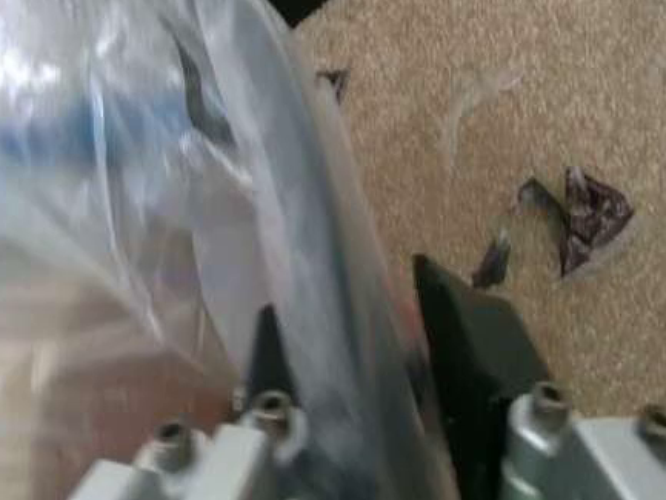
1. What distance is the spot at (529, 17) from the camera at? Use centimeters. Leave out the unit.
34.3
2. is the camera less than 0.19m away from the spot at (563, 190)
No
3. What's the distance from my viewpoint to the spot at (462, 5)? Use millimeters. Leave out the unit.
372
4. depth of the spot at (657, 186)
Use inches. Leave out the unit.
11.0
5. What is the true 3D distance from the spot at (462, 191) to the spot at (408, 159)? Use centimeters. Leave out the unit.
4.6
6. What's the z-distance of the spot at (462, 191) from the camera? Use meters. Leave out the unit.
0.338
